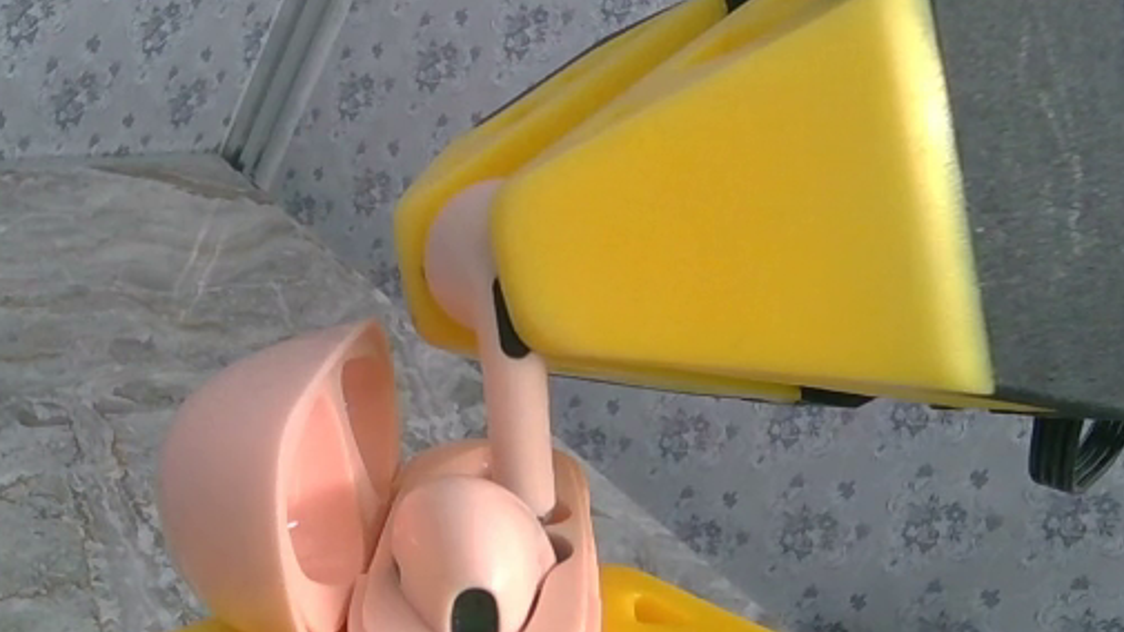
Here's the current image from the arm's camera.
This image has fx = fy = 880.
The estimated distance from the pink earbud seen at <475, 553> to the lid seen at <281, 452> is 1.6 centimetres.
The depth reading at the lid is 6.4 centimetres.
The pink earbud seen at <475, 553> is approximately 1.2 centimetres in width.
